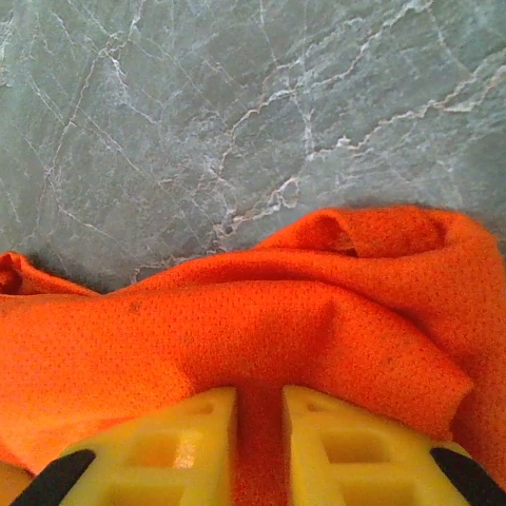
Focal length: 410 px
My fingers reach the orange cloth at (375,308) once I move 2 centimeters right, 3 centimeters up and 1 centimeter back.
